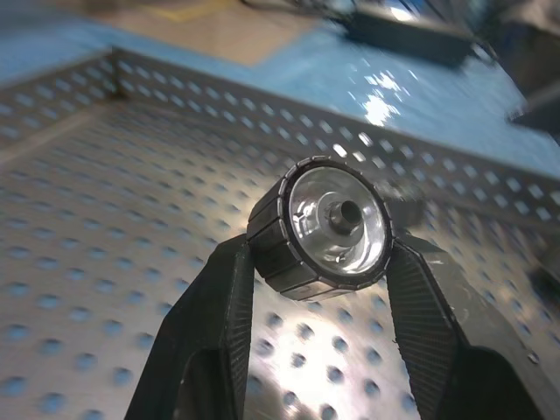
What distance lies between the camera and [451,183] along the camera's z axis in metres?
0.237

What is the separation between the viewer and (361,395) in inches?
5.06

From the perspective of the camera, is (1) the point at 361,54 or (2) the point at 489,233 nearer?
(2) the point at 489,233

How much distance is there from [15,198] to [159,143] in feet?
0.290

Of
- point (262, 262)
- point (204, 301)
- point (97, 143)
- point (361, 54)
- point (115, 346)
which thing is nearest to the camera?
point (204, 301)

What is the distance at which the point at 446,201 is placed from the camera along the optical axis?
235 millimetres

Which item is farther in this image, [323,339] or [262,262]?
[323,339]

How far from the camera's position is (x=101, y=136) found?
0.221 meters

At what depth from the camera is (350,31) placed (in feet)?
1.810

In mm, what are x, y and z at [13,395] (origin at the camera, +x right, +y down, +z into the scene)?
(-85, 57, 106)

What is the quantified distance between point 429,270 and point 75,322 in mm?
126

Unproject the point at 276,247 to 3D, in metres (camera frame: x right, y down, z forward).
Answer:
(-0.001, 0.008, 0.090)

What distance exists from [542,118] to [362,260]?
149 mm

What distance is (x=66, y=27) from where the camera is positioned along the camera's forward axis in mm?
353

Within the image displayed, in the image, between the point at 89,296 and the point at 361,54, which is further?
the point at 361,54

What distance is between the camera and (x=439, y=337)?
0.067 meters

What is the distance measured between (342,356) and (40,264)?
0.133m

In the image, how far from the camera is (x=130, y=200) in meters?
0.183

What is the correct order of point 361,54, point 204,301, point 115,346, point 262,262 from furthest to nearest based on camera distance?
1. point 361,54
2. point 115,346
3. point 262,262
4. point 204,301

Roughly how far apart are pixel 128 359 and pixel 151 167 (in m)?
0.121

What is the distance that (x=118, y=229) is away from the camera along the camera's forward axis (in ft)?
0.545

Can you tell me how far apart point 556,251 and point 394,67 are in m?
0.342

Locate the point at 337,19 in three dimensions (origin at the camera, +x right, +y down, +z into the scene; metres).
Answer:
(0.100, -0.354, 0.605)
